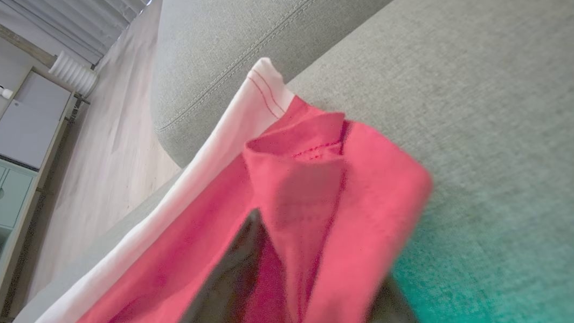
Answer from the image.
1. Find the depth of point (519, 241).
~6.9 cm
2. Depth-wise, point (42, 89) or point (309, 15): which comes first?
point (309, 15)
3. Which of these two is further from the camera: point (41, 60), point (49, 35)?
point (49, 35)
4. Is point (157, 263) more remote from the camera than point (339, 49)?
no
